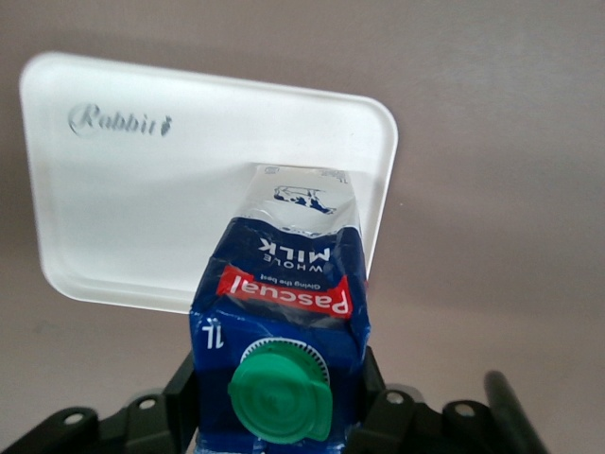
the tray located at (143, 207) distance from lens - 330 millimeters
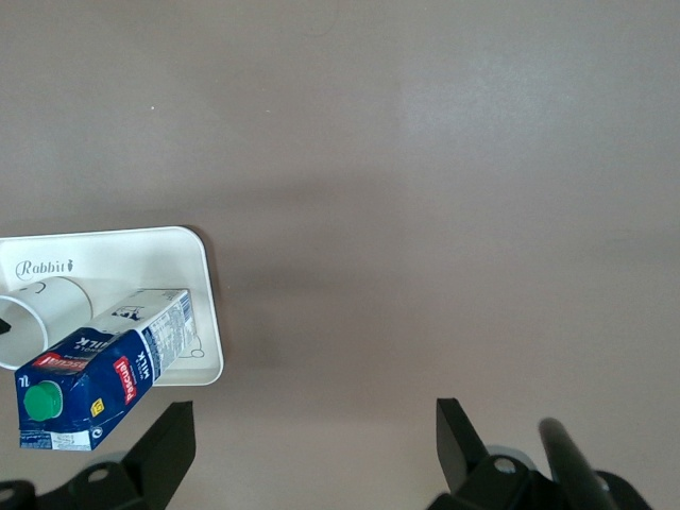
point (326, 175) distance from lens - 477 millimeters
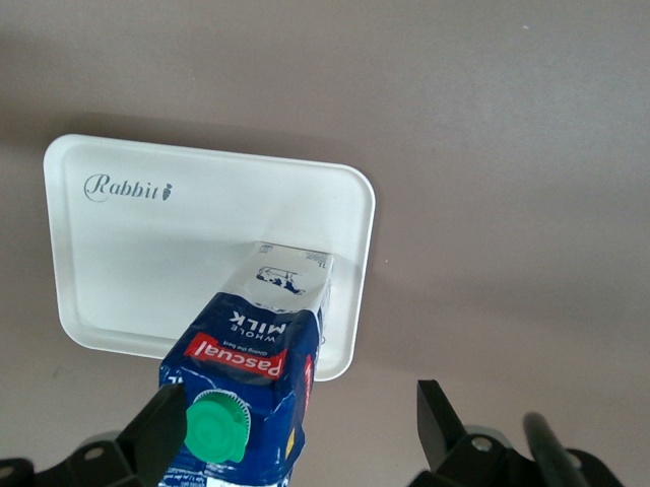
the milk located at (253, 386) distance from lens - 195 millimeters
